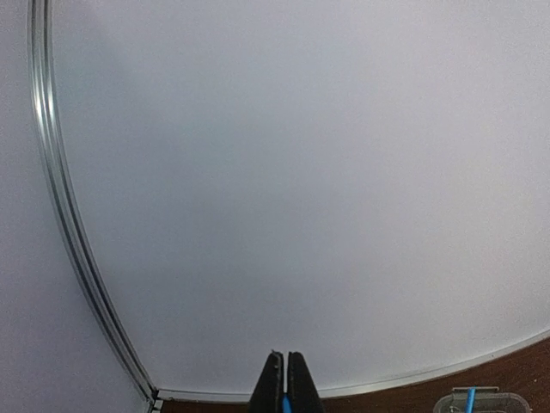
- If you measured from the camera, would the spot at pixel (513, 148) or the spot at pixel (107, 11) be closer?
- the spot at pixel (107, 11)
- Range to the spot at pixel (147, 151)? Round it.
- 37 centimeters
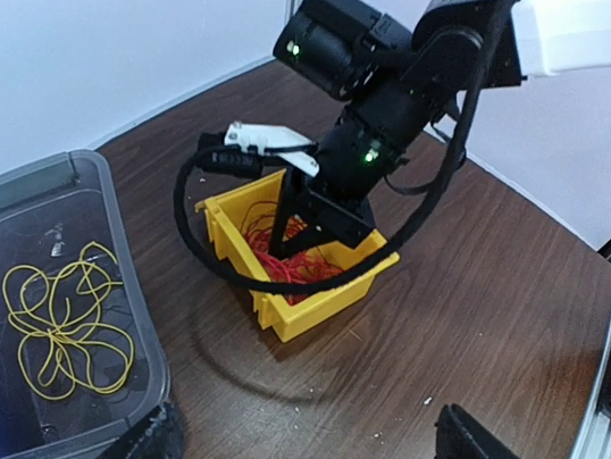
- If you measured from the camera, would the spot at pixel (123, 71) or the spot at pixel (450, 64) be closer?
- the spot at pixel (450, 64)
- Range to the spot at pixel (486, 394)? Round it.
- 33 centimeters
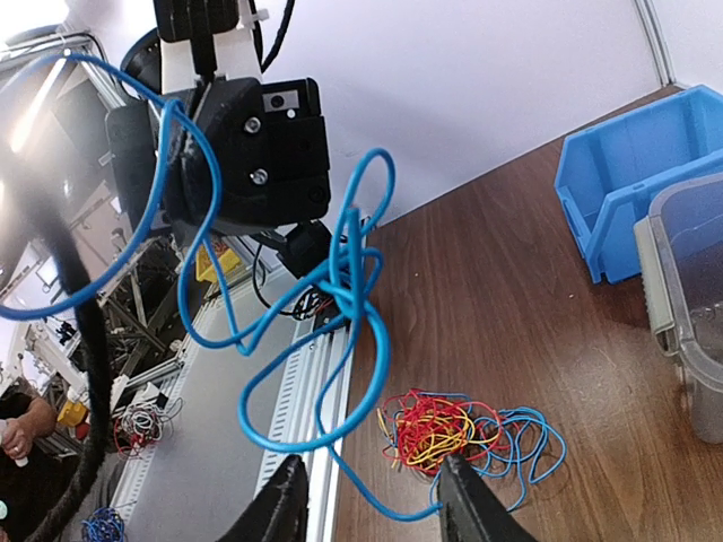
- If you measured from the camera, would the grey bin located at (690, 294) or the spot at pixel (572, 245) be closer?
- the grey bin located at (690, 294)
- Range to the spot at pixel (217, 53)? Round it.
- 15 centimeters
